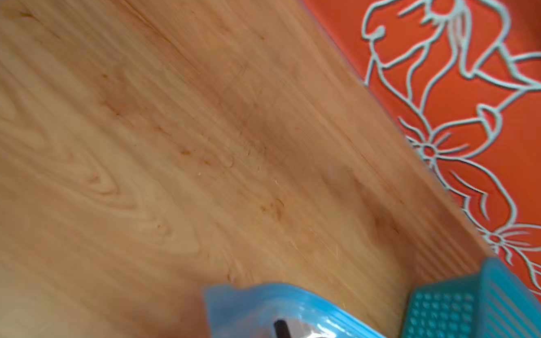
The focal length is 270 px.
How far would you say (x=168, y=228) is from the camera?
0.804 ft

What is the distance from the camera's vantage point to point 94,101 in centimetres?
23.8

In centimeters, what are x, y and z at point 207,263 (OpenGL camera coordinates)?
(-5.9, -8.3, -25.5)

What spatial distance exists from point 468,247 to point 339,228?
30.1 centimetres

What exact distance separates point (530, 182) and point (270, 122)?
426mm

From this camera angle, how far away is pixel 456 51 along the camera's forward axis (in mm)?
367

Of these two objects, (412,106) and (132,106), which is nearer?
(132,106)

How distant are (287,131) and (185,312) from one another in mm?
213

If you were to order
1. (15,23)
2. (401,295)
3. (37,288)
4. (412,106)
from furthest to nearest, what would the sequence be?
(412,106), (401,295), (15,23), (37,288)

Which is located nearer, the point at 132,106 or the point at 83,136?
the point at 83,136

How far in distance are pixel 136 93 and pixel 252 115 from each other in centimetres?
12.1

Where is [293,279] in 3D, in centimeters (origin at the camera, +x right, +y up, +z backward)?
(2.5, -11.4, -29.7)

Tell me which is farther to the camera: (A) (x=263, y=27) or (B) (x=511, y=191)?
(B) (x=511, y=191)

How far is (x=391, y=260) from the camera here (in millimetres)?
379

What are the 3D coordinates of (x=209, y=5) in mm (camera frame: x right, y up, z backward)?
(-71, 175, -320)

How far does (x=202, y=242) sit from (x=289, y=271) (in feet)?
0.335

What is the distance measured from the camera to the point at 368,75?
450 millimetres

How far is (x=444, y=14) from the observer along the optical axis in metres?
0.348

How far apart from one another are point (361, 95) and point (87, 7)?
352 mm

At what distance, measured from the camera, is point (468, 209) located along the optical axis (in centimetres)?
52.5

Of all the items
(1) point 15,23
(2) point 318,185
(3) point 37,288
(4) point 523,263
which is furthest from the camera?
(4) point 523,263

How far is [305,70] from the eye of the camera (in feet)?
1.233

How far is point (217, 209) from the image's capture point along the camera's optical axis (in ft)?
0.891
